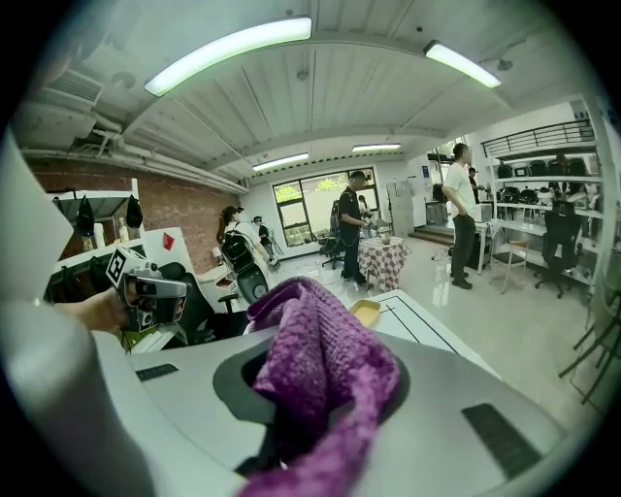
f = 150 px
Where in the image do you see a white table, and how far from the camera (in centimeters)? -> (427, 328), 42 cm
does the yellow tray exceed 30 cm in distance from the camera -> Yes.
